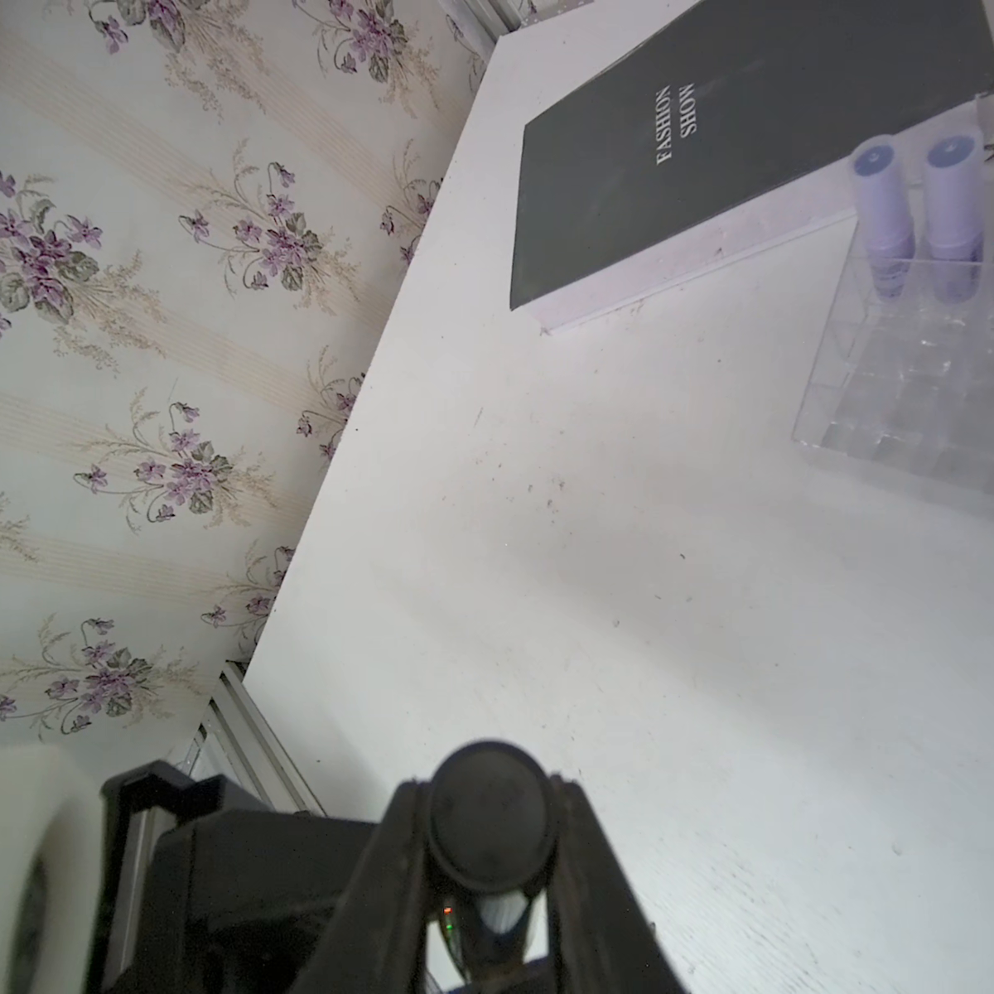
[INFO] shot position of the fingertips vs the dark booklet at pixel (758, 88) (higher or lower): lower
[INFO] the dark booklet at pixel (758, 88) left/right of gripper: right
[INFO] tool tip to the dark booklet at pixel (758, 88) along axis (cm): 32.3
